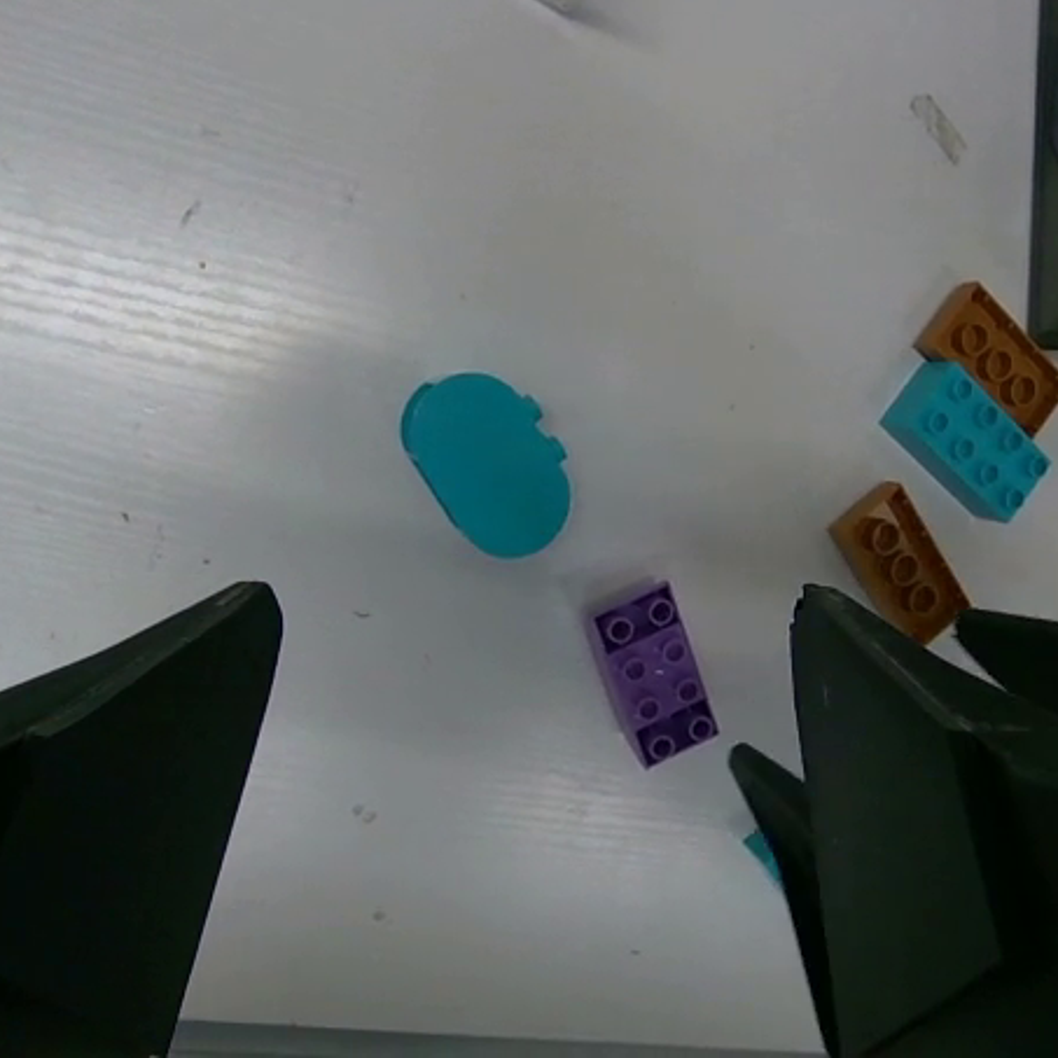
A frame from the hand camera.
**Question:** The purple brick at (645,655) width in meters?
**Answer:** 0.033 metres

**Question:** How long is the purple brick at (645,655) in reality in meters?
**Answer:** 0.061 metres

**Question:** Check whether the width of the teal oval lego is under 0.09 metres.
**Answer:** yep

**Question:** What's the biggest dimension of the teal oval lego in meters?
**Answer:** 0.062 metres

